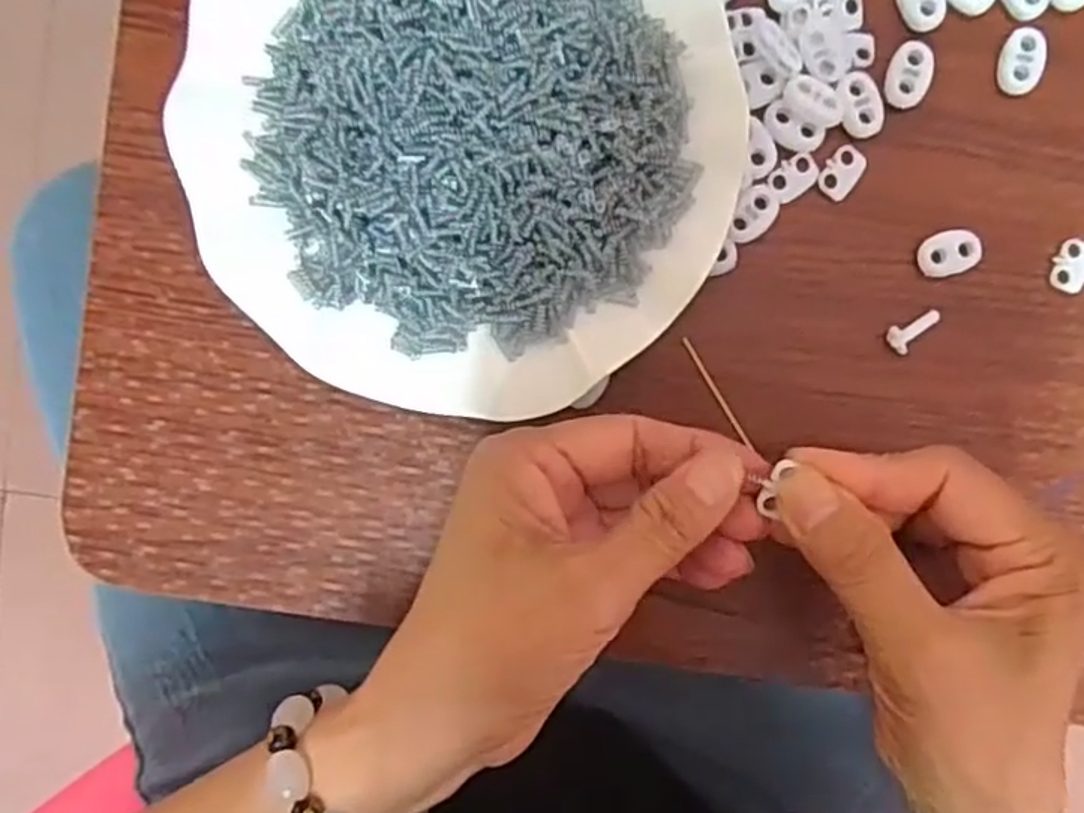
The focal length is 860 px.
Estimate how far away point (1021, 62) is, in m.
0.303
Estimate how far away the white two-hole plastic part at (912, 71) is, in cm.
30.6
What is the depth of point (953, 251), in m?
0.309
